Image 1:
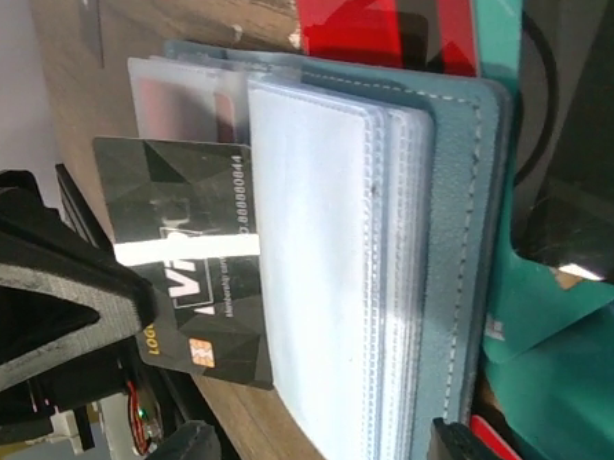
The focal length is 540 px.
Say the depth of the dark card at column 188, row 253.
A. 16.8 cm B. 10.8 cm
A. 16.8 cm
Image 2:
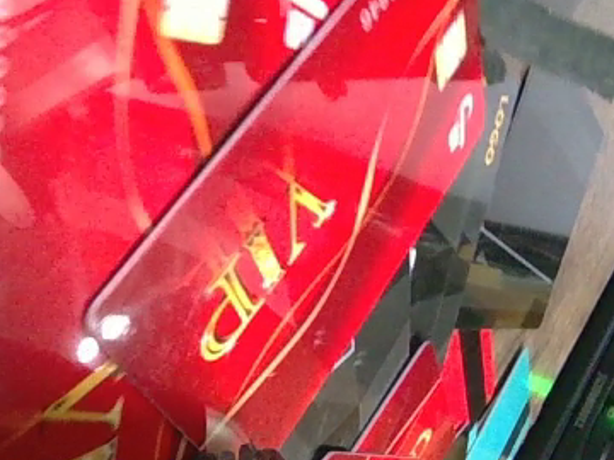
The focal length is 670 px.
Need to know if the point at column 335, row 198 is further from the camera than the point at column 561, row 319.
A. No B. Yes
A. No
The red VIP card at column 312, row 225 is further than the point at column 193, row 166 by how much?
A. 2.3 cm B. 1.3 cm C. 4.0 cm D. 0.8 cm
A. 2.3 cm
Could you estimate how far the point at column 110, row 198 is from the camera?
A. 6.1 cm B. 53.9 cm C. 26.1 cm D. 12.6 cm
A. 6.1 cm
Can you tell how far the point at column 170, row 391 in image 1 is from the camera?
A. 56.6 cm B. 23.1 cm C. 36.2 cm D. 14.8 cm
C. 36.2 cm
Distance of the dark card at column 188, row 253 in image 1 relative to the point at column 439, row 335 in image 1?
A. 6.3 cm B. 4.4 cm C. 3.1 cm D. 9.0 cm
D. 9.0 cm
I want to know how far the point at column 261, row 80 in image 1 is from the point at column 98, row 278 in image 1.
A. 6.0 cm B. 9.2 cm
B. 9.2 cm
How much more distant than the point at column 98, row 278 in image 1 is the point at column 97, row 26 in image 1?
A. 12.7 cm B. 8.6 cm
A. 12.7 cm
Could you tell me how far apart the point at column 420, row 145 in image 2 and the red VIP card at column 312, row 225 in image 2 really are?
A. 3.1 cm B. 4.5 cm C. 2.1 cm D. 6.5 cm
A. 3.1 cm
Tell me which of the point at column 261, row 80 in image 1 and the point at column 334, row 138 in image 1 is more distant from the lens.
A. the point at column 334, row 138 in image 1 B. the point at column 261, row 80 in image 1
B. the point at column 261, row 80 in image 1
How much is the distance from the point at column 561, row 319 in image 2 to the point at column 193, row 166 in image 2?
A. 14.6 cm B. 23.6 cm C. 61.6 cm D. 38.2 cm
B. 23.6 cm
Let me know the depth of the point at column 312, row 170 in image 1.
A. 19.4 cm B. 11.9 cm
B. 11.9 cm
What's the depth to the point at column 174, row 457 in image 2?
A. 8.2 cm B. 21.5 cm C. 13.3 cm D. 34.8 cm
A. 8.2 cm
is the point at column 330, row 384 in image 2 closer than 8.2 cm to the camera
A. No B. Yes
A. No
